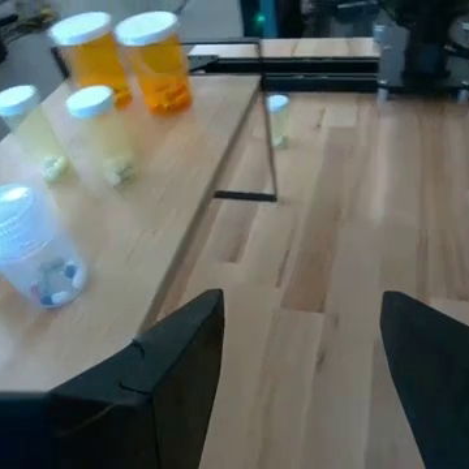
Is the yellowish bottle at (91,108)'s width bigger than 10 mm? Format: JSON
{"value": true}
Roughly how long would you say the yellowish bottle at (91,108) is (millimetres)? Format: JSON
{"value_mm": 61}
